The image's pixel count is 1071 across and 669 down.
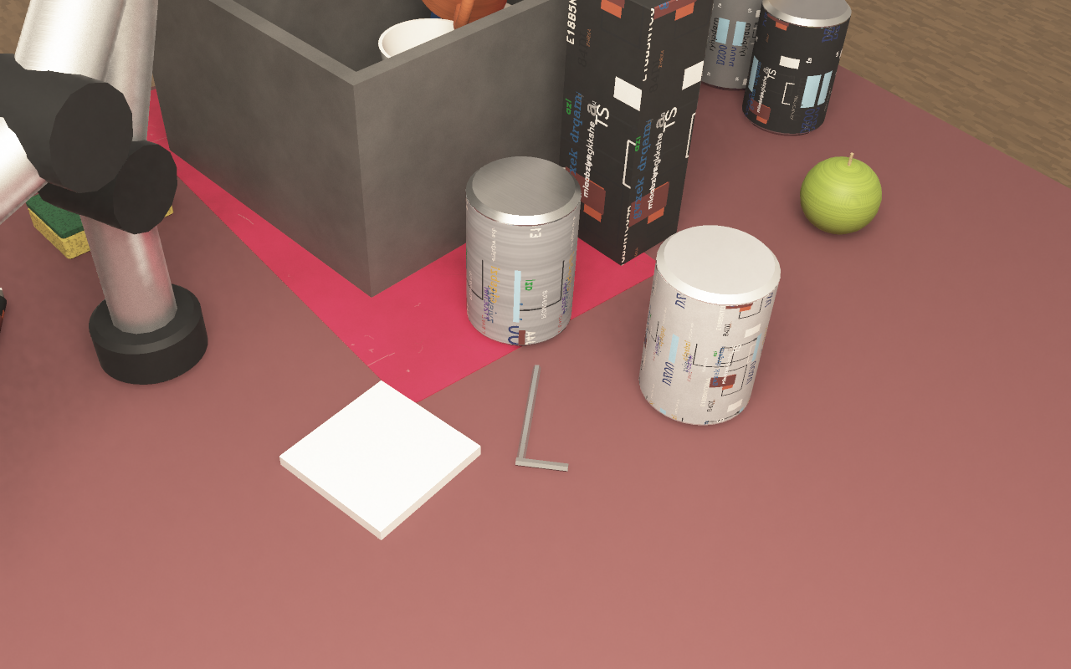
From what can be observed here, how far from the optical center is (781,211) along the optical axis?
2.845 ft

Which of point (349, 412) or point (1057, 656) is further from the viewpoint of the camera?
point (349, 412)

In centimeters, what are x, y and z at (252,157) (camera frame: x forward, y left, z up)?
(79.7, 20.9, 13.1)

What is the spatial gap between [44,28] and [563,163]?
15.27 inches

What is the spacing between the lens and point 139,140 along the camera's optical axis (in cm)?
61.2

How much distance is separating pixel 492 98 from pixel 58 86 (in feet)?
1.082

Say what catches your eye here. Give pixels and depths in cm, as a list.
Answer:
- can (707, 323): 62.8 cm
- hex key (526, 431): 67.6 cm

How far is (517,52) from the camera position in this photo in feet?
2.469

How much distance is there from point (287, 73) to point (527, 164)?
6.58 inches

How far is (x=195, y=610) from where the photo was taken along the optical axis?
57.8cm

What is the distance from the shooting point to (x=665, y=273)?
24.92 inches

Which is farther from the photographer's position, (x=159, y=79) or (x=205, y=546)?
(x=159, y=79)

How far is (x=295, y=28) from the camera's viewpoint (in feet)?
3.002

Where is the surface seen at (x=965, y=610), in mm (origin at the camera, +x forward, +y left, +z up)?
(597, -238, -153)

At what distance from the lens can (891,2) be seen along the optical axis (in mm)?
3108

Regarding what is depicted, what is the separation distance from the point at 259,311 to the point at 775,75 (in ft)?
1.553

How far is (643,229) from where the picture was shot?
0.801 m

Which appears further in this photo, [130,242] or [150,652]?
[130,242]
